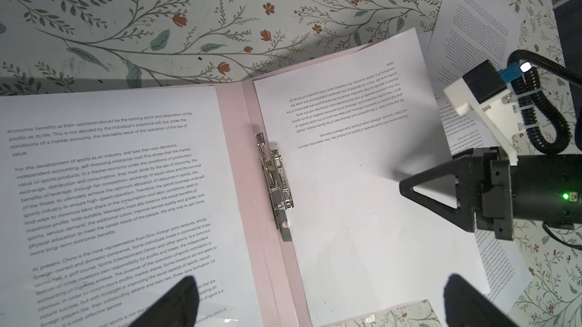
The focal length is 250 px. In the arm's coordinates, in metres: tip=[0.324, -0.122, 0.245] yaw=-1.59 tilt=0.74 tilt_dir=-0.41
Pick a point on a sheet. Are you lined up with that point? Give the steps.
Sheet: pixel (351, 113)
Spot straight below the gripper: (256, 230)
Offset right in the image ≈ 0.098 m
Offset up in the image ≈ 0.128 m
Image right, in the arm's axes = (cos(yaw), sin(yaw)) = (cos(-1.59), sin(-1.59)) = (-0.019, -1.000)
Image up, in the arm's axes = (-sin(yaw), cos(yaw)) = (1.000, -0.019)
Move = offset right × image right + offset up × image up = 0.098 × (-0.019, -1.000) + 0.128 × (1.000, -0.019) = (0.126, -0.100) m
New position = tip + move = (0.324, -0.122) + (0.126, -0.100) = (0.450, -0.222) m
Distance to move = √(0.126² + (-0.100)²) = 0.161 m
Lined up (within 0.02 m)? 0.161 ≥ 0.02, so no
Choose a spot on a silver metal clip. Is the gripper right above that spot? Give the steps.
Silver metal clip: pixel (277, 183)
Spot straight below the gripper: (256, 230)
Offset right in the image ≈ 0.022 m
Offset up in the image ≈ 0.053 m
Image right, in the arm's axes = (cos(yaw), sin(yaw)) = (cos(-1.59), sin(-1.59)) = (-0.019, -1.000)
Image up, in the arm's axes = (-sin(yaw), cos(yaw)) = (1.000, -0.019)
Move = offset right × image right + offset up × image up = 0.022 × (-0.019, -1.000) + 0.053 × (1.000, -0.019) = (0.053, -0.023) m
New position = tip + move = (0.324, -0.122) + (0.053, -0.023) = (0.377, -0.145) m
Distance to move = √(0.053² + (-0.023)²) = 0.058 m
Lined up (within 0.02 m)? 0.058 ≥ 0.02, so no
